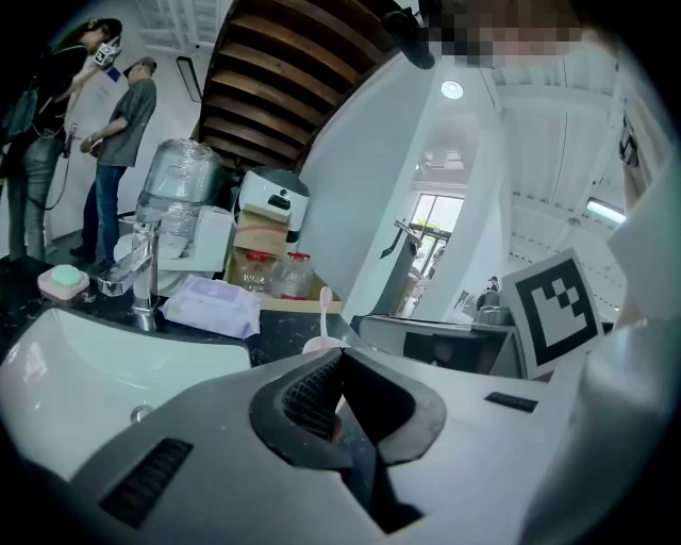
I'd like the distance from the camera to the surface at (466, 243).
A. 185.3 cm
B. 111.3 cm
B
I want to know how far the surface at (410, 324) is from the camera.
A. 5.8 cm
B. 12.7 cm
B
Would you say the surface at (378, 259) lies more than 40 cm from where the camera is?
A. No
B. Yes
B
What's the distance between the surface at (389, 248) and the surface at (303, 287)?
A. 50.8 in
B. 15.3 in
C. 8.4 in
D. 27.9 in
D
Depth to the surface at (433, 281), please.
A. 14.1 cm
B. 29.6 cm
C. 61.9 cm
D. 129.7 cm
D
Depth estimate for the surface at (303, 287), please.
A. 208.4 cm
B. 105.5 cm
B
